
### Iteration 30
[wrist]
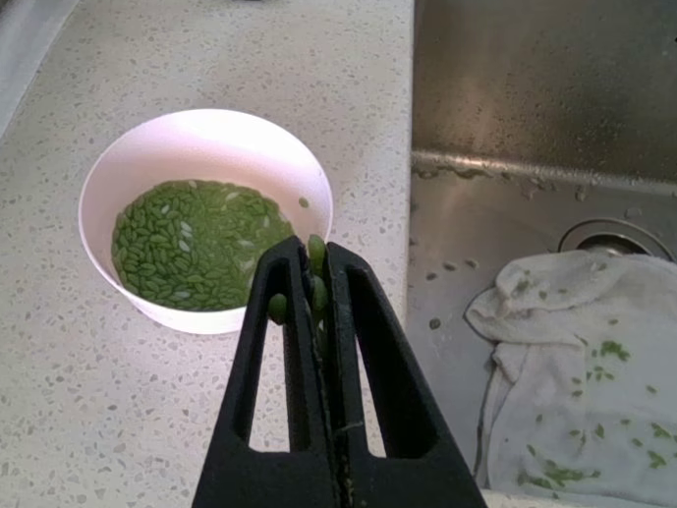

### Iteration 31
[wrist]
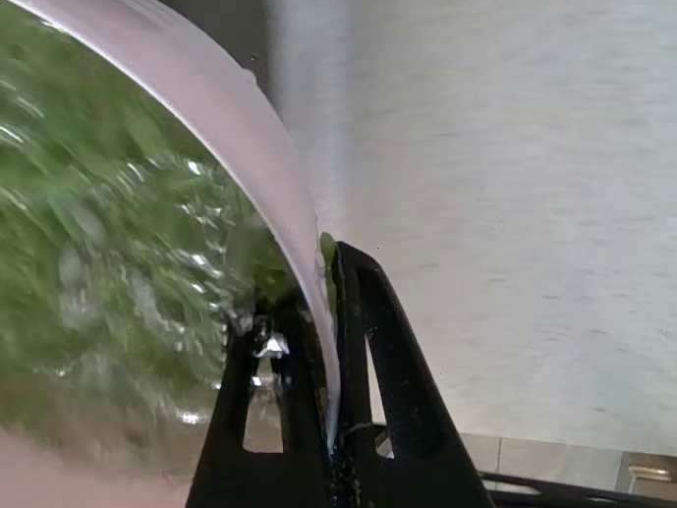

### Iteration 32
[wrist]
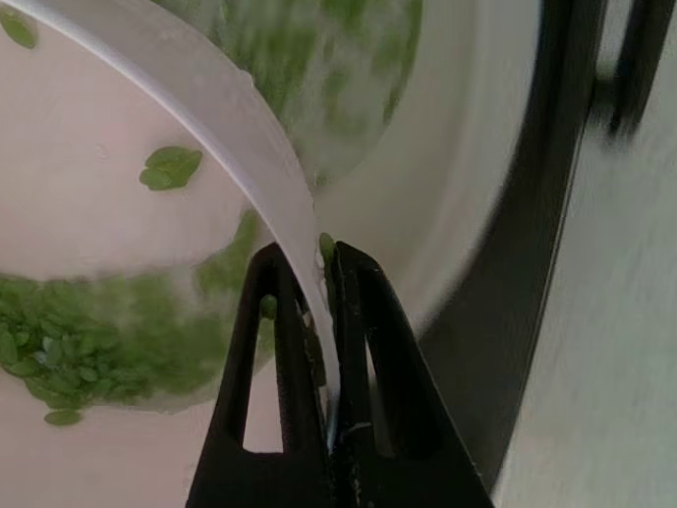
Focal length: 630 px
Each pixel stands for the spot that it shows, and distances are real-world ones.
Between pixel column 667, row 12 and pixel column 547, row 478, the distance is 239mm.
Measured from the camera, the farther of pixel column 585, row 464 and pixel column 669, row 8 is pixel column 585, row 464.
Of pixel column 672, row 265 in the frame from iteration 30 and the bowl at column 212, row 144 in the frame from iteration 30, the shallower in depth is the bowl at column 212, row 144 in the frame from iteration 30.
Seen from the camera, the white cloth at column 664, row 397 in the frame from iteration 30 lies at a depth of 545mm.
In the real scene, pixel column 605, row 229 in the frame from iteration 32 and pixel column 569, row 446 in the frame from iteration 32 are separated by 123mm, point to point.
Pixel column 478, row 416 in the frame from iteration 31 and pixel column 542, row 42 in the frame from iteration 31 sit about 224mm from each other.
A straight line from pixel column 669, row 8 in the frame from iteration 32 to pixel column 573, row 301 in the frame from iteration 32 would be 133mm long.
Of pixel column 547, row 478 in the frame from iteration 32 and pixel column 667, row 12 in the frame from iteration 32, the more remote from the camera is pixel column 547, row 478 in the frame from iteration 32.
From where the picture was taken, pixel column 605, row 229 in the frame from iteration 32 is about 315mm away.
